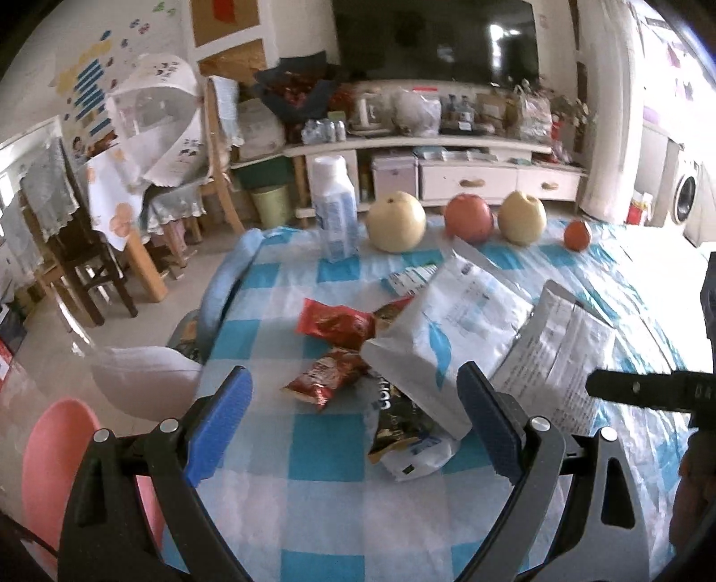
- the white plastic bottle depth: 30.7 centimeters
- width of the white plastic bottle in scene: 5.0 centimeters
